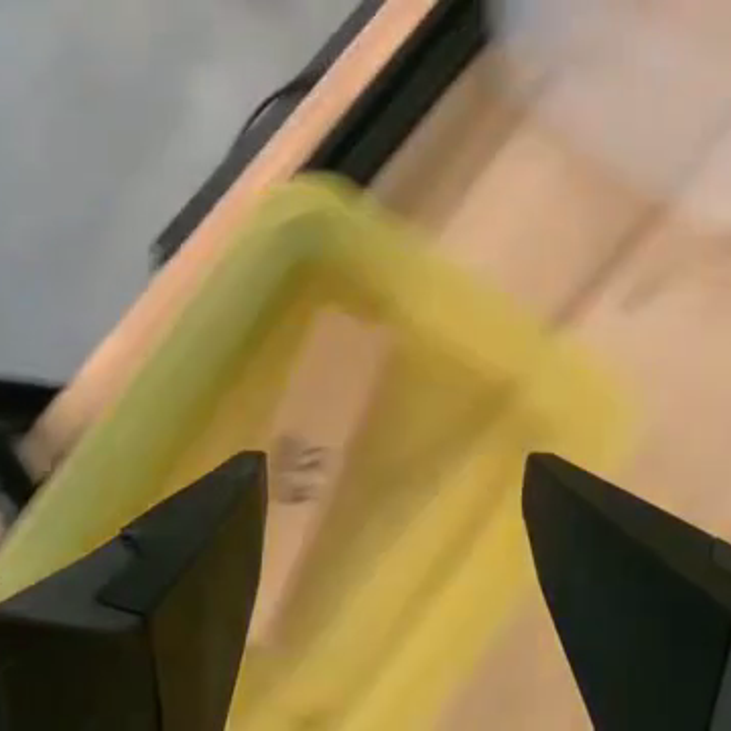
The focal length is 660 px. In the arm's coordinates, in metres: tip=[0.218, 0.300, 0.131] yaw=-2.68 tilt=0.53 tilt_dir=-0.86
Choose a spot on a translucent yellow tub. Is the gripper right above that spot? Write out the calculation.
Translucent yellow tub: pixel (490, 394)
Going straight down, the gripper lands at: (430, 484)
Offset right in the picture ~ 0.022 m
Offset up in the picture ~ 0.033 m
Picture right, in the arm's axes = (cos(yaw), sin(yaw)) = (cos(-2.68), sin(-2.68)) = (-0.895, -0.445)
Picture up, in the arm's axes = (-sin(yaw), cos(yaw)) = (0.445, -0.895)
Move = offset right * picture right + offset up * picture up = 0.022 * (-0.895, -0.445) + 0.033 * (0.445, -0.895) = (-0.005, -0.039) m
New position = tip + move = (0.218, 0.300) + (-0.005, -0.039) = (0.213, 0.261) m
Length of the move = sqrt((-0.005)**2 + (-0.039)**2) = 0.039 m
Lined up (within 0.02 m)? 0.039 >= 0.02, so no
